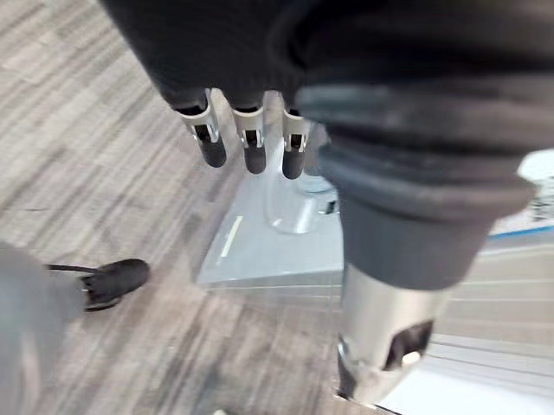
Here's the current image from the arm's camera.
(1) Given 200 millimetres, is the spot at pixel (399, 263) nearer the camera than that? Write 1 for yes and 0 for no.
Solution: 1
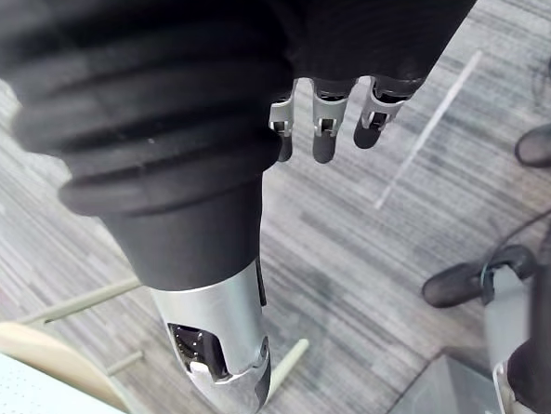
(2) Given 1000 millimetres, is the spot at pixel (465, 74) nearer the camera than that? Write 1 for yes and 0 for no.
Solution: 1
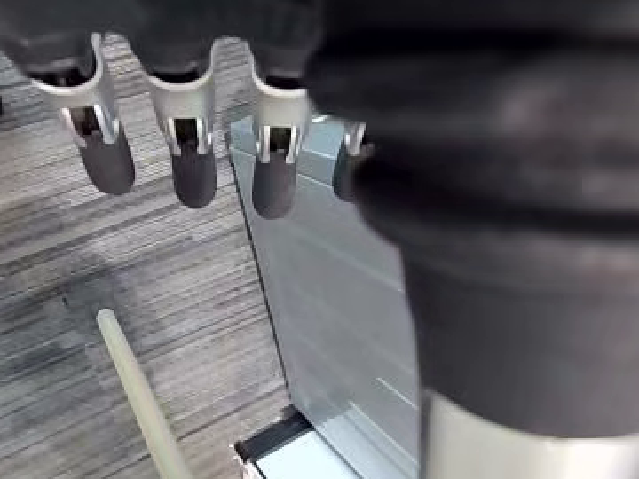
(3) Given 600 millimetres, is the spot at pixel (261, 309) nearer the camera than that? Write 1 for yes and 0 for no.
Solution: 0
